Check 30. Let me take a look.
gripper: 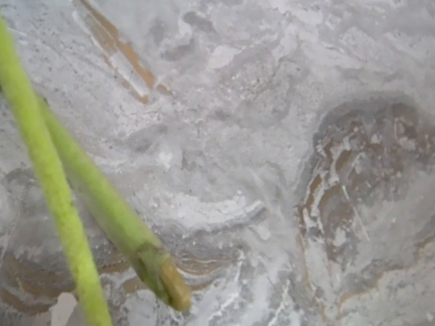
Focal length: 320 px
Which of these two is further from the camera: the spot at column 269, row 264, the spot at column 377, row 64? spot at column 377, row 64
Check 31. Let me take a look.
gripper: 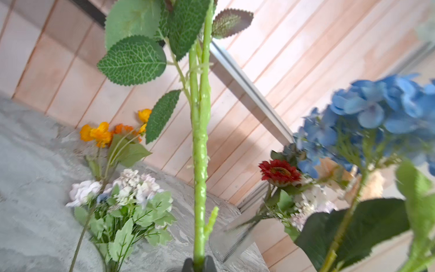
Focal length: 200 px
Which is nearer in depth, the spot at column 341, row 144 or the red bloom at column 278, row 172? spot at column 341, row 144
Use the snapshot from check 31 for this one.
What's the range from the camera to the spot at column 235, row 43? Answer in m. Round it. 0.57
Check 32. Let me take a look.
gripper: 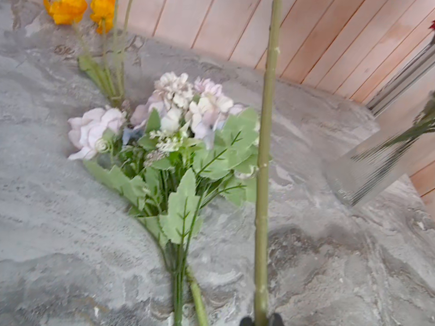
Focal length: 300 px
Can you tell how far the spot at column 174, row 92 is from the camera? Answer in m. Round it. 0.32
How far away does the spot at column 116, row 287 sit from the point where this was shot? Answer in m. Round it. 0.28
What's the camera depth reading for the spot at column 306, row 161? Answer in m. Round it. 0.50
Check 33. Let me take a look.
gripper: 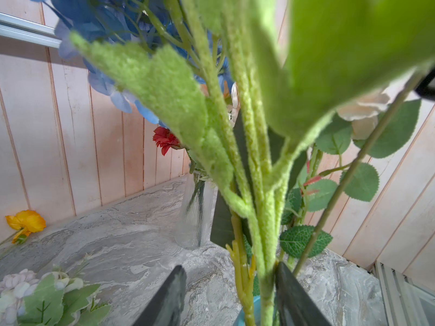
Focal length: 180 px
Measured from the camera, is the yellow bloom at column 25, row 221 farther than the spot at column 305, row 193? Yes
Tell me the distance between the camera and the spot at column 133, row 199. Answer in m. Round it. 0.58
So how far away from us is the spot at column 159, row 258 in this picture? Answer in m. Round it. 0.42
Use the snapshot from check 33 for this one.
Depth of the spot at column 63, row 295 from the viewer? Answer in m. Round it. 0.25
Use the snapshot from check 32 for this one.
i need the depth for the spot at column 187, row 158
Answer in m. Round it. 0.30
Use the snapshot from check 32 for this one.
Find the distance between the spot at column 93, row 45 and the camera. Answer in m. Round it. 0.41
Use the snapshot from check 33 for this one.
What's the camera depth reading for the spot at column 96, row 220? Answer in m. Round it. 0.48
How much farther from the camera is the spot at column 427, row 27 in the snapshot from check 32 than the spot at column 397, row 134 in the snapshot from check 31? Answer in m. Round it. 0.41
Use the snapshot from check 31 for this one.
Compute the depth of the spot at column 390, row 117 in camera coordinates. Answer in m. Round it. 0.22
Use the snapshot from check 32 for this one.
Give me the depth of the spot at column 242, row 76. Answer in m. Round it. 0.55
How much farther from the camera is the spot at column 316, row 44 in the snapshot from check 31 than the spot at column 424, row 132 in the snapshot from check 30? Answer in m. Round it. 0.46
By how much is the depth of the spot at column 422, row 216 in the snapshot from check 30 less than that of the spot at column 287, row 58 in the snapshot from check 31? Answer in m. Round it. 0.47
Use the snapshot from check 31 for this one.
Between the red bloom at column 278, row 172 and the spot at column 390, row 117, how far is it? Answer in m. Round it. 0.28
